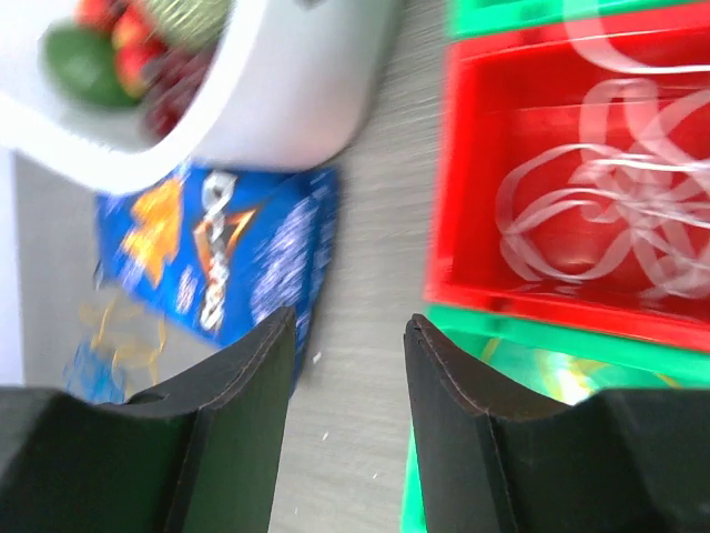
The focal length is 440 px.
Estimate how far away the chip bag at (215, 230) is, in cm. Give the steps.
True span ≈ 14.8 cm
Edges: (212, 341), (218, 170)
Span in the image = sqrt((218 - 212)^2 + (341 - 170)^2) = 171 px
Depth = focal length * true span / span in the image = 440 * 14.8 / 171 = 38.1 cm
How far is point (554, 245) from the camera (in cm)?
24.4
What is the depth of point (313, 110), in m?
0.255
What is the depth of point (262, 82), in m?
0.207
